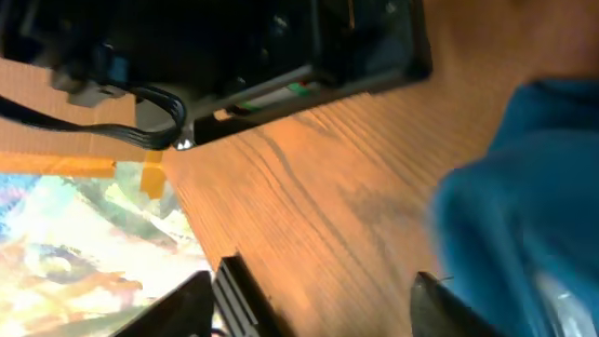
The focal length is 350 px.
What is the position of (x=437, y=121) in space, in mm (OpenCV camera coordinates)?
(99, -34, 247)

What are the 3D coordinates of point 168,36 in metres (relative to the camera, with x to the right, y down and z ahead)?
(-0.036, -0.037, 0.099)

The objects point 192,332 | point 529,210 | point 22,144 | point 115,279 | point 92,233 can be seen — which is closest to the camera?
point 192,332

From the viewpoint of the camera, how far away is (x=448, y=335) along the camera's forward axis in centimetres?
6.9

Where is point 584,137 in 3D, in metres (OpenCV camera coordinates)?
(0.139, -0.015, 0.164)

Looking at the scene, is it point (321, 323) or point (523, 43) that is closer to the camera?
point (523, 43)

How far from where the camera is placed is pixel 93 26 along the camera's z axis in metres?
0.087

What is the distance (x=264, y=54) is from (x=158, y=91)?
3.5 centimetres

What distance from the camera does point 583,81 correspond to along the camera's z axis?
0.592 feet

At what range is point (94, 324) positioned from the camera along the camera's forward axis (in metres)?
0.910

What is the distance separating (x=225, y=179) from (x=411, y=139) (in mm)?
298

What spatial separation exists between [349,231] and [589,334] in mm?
173

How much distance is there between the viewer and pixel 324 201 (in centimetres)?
33.1

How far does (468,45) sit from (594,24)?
0.068 metres

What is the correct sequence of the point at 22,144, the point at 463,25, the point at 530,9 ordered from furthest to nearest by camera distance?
the point at 22,144
the point at 463,25
the point at 530,9

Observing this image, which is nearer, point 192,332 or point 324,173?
point 192,332

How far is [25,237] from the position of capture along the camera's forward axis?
0.716 metres

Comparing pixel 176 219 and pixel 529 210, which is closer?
pixel 529 210

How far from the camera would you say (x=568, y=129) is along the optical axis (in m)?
0.181

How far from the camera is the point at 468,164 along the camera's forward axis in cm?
21.1

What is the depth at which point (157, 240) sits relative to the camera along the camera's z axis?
0.850 metres
